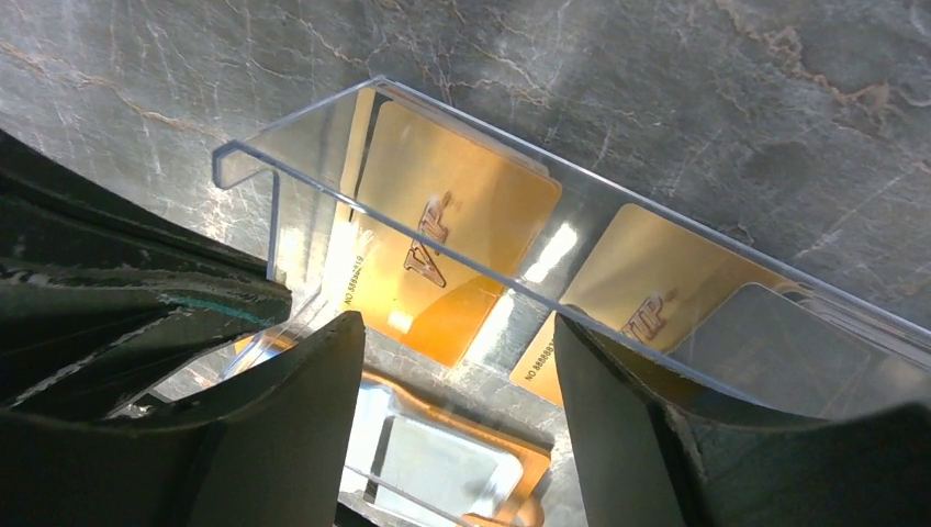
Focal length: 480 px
left/right distance from the fingertips to the gold credit card located at column 658, row 275
(in inches) Reply in plain English.
Answer:
2.4 inches right to line up with the gold credit card located at column 658, row 275.
Along the approach direction, how far must the gripper still advance to reach the gold credit card located at column 658, row 275 in inches? Reply in plain English.
Answer:
0.3 inches more.
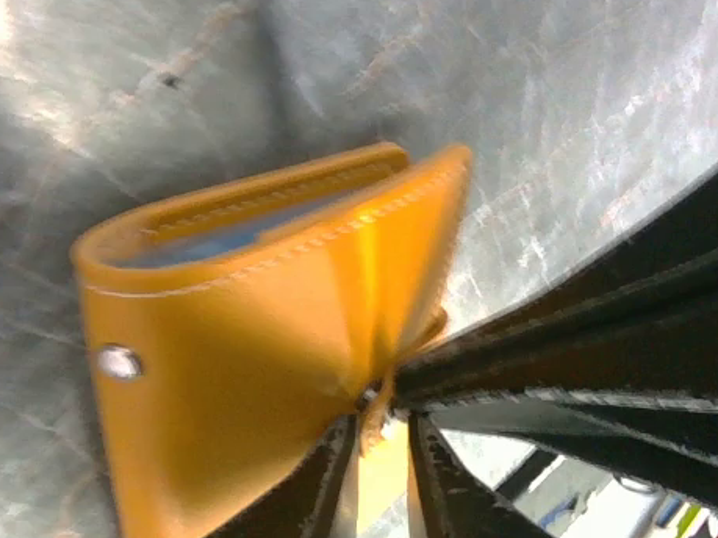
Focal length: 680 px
left/right distance from the fingertips to the wallet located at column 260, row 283
(in inches) Reply in plain English.
Answer:
0.7 inches left to line up with the wallet.
